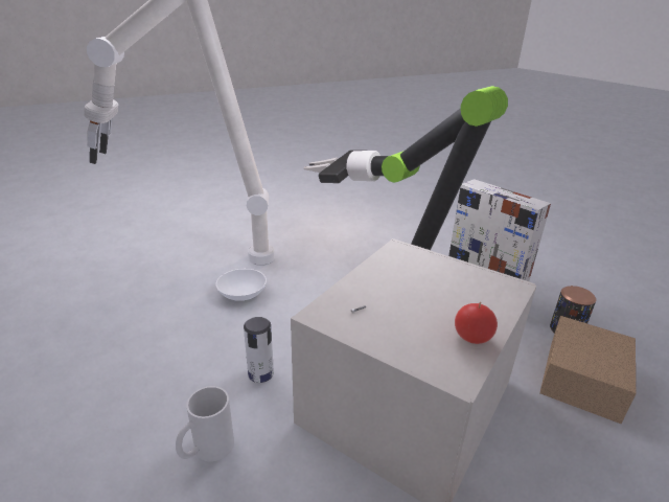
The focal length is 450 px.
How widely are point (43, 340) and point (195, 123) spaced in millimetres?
2004

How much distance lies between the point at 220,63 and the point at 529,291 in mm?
845

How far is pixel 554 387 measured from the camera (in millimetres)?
886

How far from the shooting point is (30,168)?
1.990 m

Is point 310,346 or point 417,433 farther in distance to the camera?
point 310,346

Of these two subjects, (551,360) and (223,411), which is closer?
(223,411)

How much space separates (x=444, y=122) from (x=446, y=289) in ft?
1.136

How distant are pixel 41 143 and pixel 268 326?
2.128 meters

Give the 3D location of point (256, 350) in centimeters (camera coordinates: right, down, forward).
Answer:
(-15.1, 19.3, 87.0)

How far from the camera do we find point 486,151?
2.388m

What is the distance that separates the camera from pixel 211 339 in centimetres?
103.0

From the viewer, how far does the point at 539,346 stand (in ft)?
3.392

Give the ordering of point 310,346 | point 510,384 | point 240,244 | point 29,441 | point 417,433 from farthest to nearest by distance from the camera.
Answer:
point 240,244 → point 510,384 → point 29,441 → point 310,346 → point 417,433

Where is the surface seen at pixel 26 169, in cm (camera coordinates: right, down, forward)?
(-135.5, -35.6, 197.7)

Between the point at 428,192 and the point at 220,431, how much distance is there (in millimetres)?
1360

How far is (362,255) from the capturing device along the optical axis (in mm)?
1383

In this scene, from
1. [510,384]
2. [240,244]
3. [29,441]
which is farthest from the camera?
[240,244]

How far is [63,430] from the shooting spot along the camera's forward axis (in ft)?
2.649

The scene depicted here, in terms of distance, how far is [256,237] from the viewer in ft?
4.236

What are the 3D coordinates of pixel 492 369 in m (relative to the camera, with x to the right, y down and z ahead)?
(0.226, 0.169, 0.640)

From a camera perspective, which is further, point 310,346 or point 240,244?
point 240,244

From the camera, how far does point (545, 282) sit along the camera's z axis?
1.271 meters

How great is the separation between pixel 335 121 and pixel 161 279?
6.344 feet
